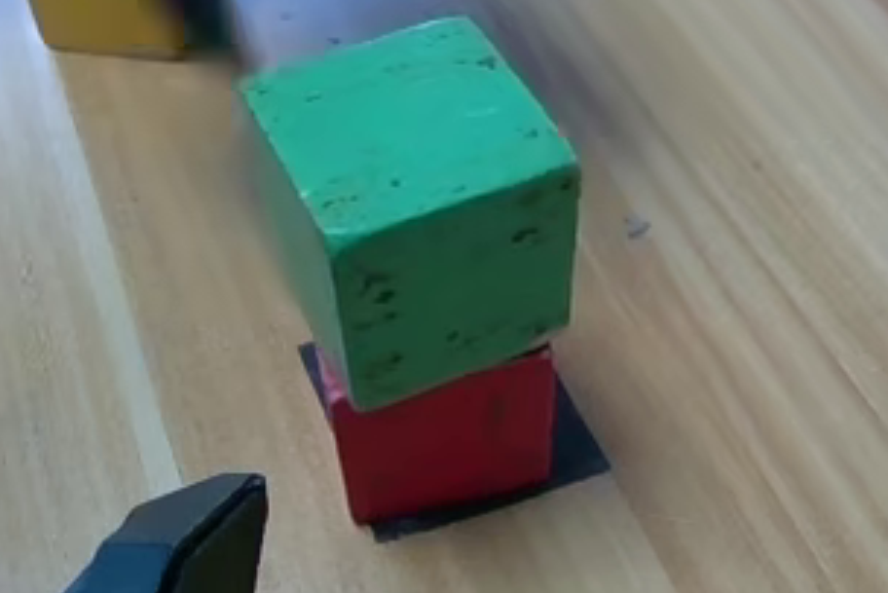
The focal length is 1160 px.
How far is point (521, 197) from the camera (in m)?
0.166
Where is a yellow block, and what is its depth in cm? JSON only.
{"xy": [92, 4], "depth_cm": 30.1}
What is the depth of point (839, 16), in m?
0.317
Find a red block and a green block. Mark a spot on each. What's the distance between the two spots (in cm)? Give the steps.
Red block: pixel (462, 442), depth: about 21.3 cm
Green block: pixel (425, 179), depth: about 16.4 cm
Offset in the image plane: about 3.7 cm
Depth offset = 21.3 - 16.4 = 4.9 cm
Total distance = sqrt(offset in the image plane^2 + depth offset^2) = sqrt(3.7^2 + 4.9^2) = 6.1 cm
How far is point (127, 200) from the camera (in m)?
0.282
